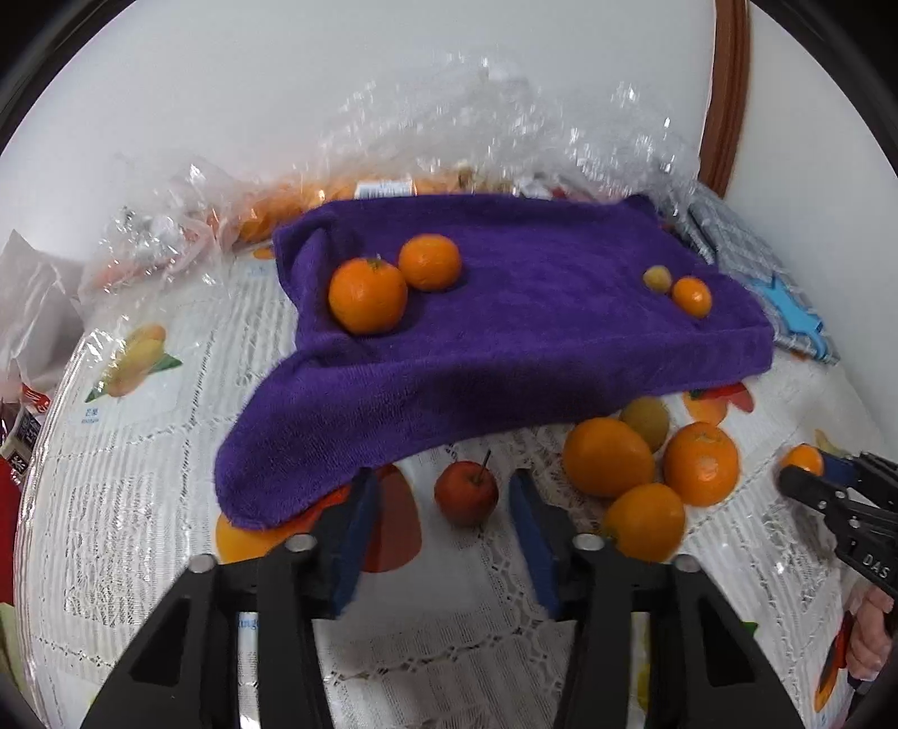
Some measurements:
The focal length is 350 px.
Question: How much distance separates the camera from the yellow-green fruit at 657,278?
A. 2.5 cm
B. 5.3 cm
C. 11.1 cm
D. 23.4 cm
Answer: D.

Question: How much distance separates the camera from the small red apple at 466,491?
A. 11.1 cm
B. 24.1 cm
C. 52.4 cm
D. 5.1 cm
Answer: A.

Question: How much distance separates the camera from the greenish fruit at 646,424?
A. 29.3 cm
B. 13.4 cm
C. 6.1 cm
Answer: B.

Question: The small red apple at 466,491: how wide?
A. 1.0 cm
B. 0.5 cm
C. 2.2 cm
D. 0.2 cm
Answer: C.

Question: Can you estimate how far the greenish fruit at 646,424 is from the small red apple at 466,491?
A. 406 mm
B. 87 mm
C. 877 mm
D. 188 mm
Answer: B.

